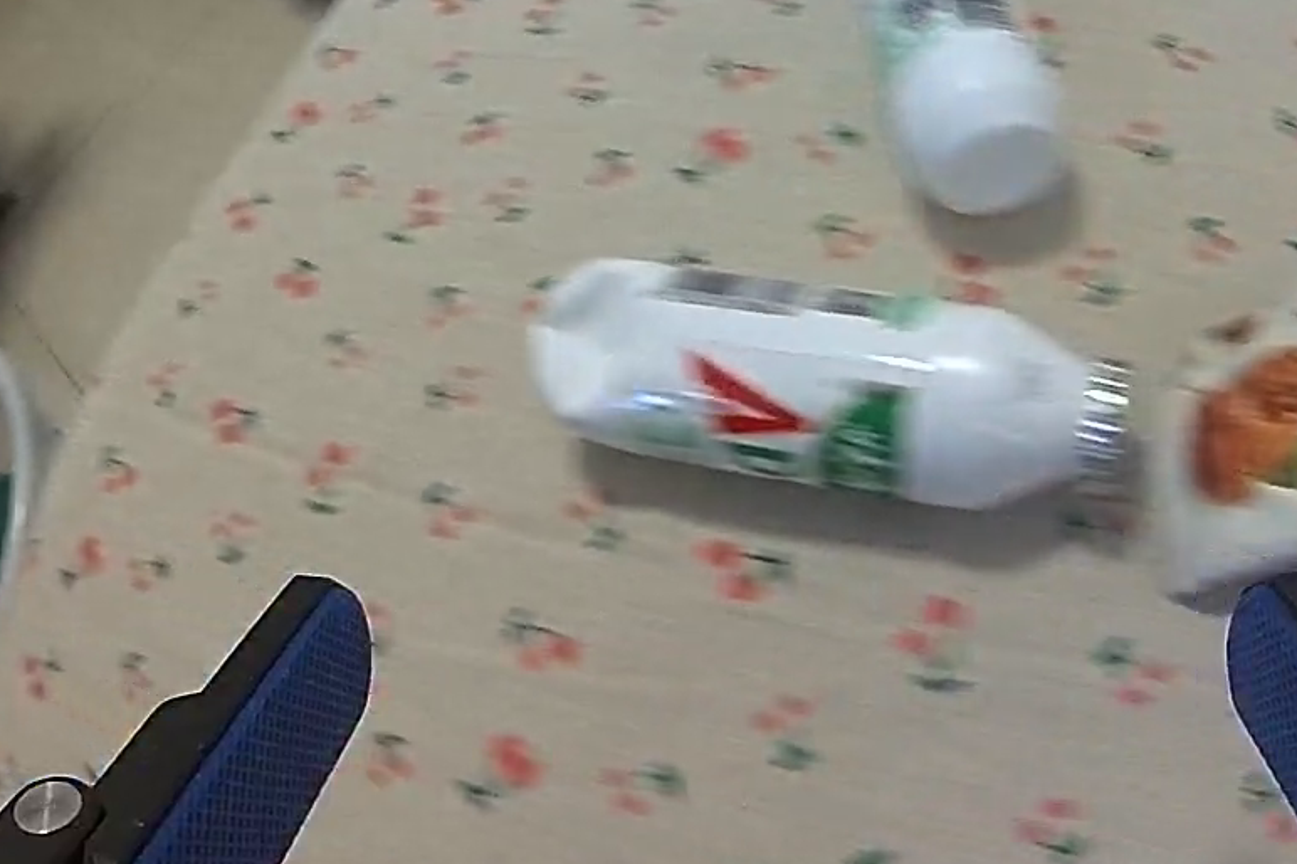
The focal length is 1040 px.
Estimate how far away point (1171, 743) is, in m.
0.167
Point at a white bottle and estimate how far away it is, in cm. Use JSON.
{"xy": [929, 400], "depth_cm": 18.1}
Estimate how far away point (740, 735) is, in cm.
18.4
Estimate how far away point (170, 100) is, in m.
0.879
